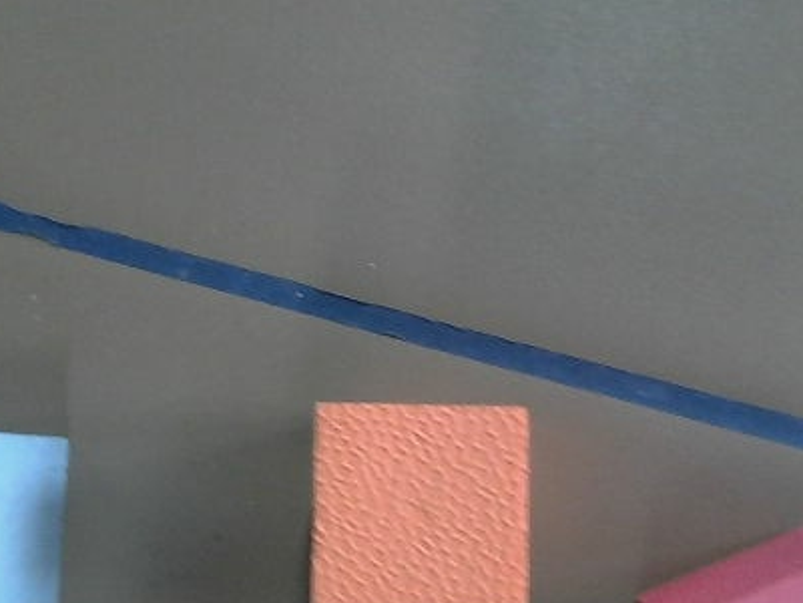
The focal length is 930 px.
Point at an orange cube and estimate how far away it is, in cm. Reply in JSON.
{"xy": [418, 483], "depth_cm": 25.8}
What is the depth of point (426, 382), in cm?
31.7
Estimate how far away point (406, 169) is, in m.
0.321
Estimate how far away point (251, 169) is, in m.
0.325
